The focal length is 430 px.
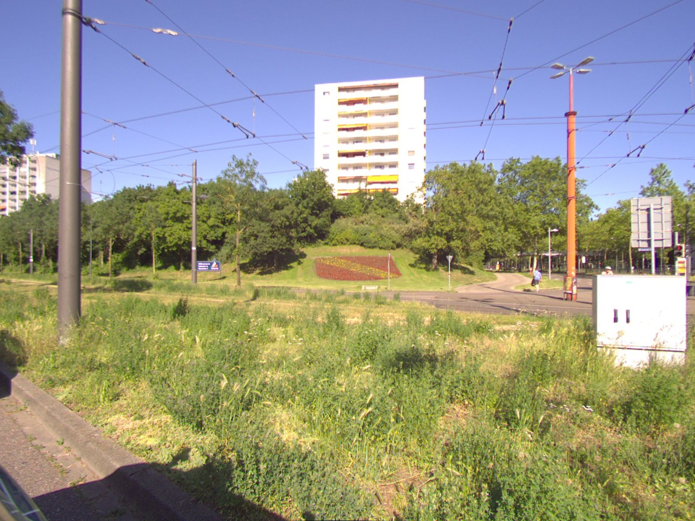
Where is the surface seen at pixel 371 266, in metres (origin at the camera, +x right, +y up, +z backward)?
(2.56, -0.66, -47.55)

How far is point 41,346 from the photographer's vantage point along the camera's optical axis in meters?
6.56

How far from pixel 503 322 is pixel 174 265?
182 feet

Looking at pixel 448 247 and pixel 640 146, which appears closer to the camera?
pixel 640 146

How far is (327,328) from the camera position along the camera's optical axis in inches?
411

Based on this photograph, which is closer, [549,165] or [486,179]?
[549,165]

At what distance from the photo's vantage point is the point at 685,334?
20.7 feet

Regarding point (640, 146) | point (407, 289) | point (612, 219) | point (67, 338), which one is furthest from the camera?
point (612, 219)

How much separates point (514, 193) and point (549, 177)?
18.4 ft

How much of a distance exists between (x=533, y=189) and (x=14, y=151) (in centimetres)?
7103

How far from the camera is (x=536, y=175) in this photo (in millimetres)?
71642

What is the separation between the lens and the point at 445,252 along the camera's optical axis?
52.9 meters

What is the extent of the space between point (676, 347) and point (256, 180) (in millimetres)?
21193

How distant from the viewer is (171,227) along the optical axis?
51.7 meters

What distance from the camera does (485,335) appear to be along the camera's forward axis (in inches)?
367

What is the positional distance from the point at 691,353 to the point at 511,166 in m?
72.6

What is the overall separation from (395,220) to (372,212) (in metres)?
4.06

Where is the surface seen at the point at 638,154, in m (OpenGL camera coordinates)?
(9.84, 3.50, -14.86)

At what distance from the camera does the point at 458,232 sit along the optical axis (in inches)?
1797

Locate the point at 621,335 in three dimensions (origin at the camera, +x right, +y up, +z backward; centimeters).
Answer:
(411, -109, -659)

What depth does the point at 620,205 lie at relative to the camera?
68.4 meters

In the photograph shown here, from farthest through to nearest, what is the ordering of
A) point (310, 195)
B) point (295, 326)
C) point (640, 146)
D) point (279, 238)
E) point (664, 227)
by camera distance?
point (310, 195) → point (279, 238) → point (664, 227) → point (640, 146) → point (295, 326)

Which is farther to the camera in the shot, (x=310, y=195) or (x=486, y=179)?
(x=486, y=179)
